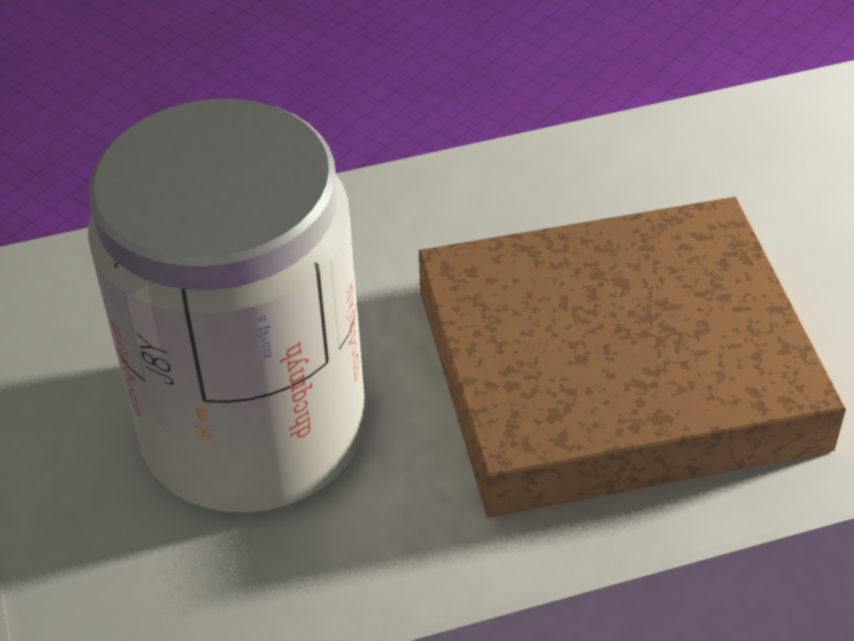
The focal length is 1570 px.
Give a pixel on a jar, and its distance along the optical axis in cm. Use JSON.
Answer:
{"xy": [231, 301], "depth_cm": 50.7}

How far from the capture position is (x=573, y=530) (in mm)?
587

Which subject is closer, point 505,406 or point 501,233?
point 505,406

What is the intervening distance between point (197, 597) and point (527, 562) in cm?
12.1

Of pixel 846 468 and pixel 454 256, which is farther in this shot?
pixel 454 256

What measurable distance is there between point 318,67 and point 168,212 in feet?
3.485

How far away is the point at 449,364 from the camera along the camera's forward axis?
62.0cm

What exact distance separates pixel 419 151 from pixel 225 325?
0.965 metres

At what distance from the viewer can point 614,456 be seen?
0.579 meters

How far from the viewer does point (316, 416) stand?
565mm

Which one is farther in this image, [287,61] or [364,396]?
[287,61]

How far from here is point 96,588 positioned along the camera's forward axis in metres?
0.574

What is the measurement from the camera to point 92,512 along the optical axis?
597 millimetres

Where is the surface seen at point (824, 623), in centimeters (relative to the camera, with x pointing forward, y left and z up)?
(64.3, -16.3, -12.4)

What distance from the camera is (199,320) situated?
0.510m

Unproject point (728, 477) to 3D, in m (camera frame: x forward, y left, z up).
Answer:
(0.602, -0.116, -0.060)

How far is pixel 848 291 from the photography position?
0.666m

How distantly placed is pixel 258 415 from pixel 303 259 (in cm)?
6.5
